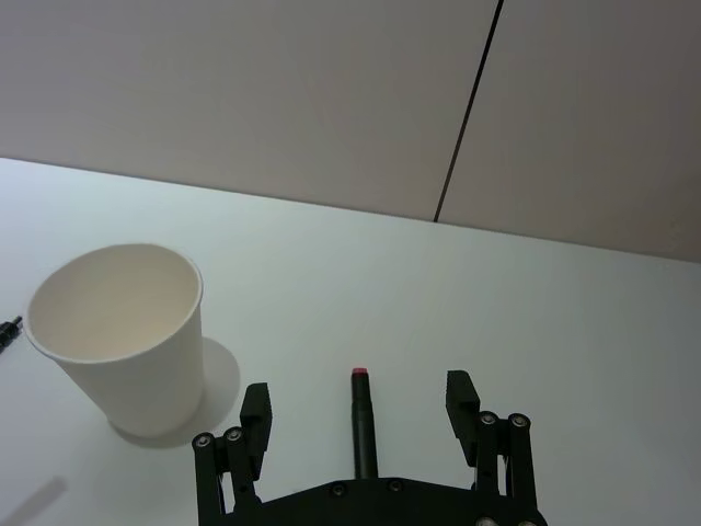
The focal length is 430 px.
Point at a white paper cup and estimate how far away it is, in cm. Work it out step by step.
Pixel: (119, 333)
Edges: (71, 260), (201, 395)
Apparent size = √((201 - 71)² + (395 - 260)²) = 187 px
Physical size ≈ 12.1 cm
Depth = focal length · physical size / apparent size = 430 · 12.1 / 187 = 27.8 cm
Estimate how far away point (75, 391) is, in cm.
31.3
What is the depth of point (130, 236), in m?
0.435
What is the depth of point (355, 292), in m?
0.412
